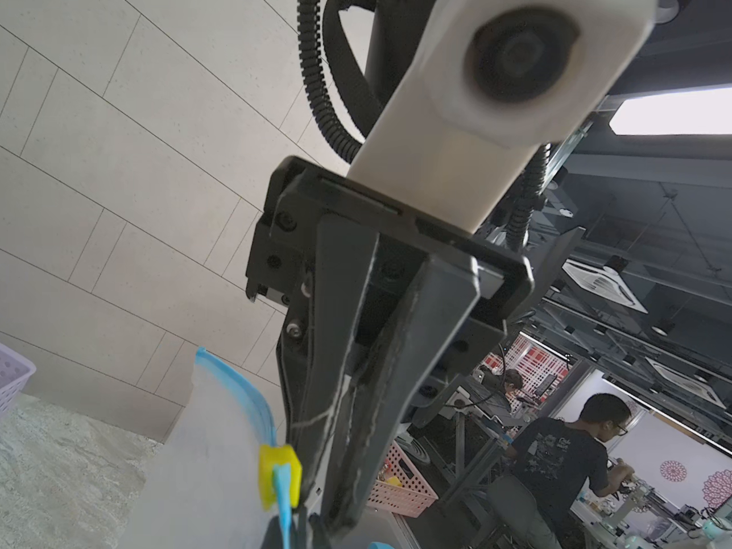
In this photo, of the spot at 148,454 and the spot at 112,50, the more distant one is the spot at 148,454.
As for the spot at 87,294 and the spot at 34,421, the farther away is the spot at 87,294.
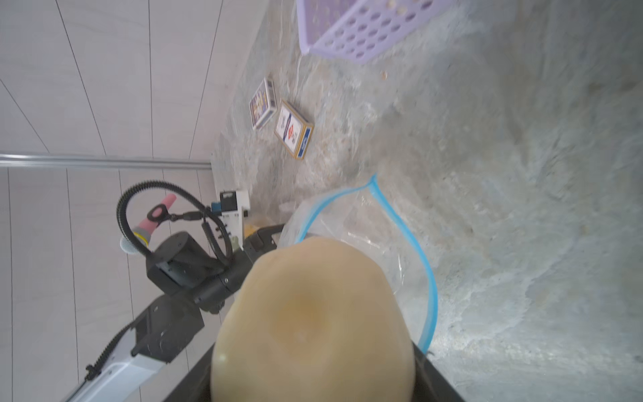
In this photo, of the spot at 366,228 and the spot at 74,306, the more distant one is the spot at 74,306.
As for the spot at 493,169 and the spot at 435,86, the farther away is the spot at 435,86.
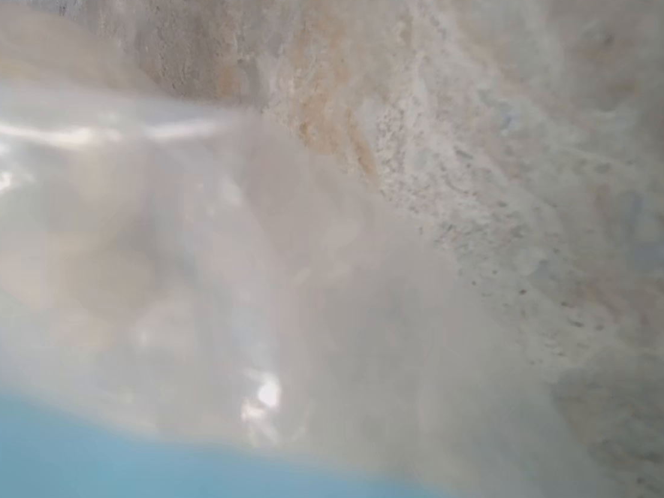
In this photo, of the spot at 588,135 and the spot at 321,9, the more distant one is the spot at 321,9.
